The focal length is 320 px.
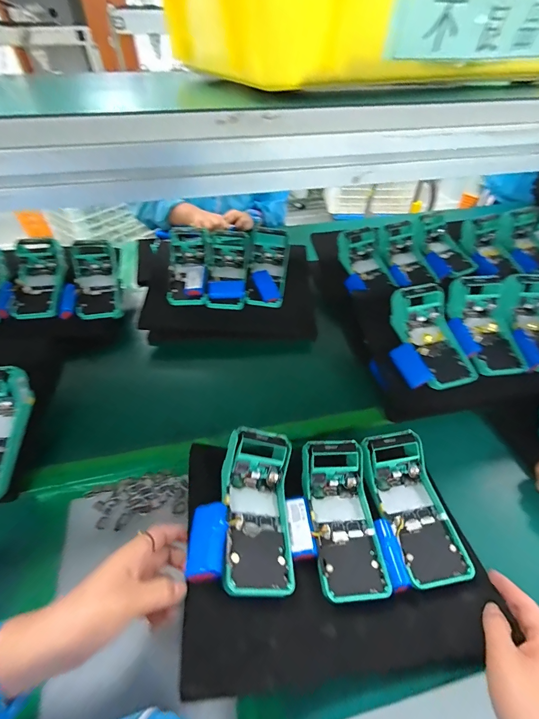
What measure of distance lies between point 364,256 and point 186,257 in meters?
0.401

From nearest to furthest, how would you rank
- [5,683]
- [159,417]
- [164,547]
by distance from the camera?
[5,683] < [164,547] < [159,417]

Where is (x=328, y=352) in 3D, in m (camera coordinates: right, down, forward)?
(0.130, -0.016, 0.696)

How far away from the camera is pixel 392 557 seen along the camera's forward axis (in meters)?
0.357

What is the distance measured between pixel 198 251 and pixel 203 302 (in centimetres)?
12.5

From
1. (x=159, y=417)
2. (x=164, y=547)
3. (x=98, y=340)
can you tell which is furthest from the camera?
(x=159, y=417)

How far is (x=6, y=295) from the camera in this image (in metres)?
0.588

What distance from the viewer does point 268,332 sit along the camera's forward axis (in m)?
0.716

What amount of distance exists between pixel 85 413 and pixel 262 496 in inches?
16.11

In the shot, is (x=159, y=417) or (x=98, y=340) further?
(x=159, y=417)

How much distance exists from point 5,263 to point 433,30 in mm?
741

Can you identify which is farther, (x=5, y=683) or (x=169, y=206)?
(x=169, y=206)

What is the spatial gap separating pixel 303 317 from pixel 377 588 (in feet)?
1.619

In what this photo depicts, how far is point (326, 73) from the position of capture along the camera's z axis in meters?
0.243

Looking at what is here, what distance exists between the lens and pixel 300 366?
2.366ft

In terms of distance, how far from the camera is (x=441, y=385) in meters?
0.491

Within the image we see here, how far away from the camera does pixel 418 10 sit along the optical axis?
238 mm

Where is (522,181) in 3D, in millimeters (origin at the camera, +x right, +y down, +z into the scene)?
(937, -658, 1178)

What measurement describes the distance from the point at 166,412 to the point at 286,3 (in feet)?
2.170

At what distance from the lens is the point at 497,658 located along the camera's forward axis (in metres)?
0.289

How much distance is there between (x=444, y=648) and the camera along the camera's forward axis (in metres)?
0.317

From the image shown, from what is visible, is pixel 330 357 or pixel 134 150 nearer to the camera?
pixel 134 150

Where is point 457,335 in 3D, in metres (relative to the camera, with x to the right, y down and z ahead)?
(0.315, -0.040, 0.533)
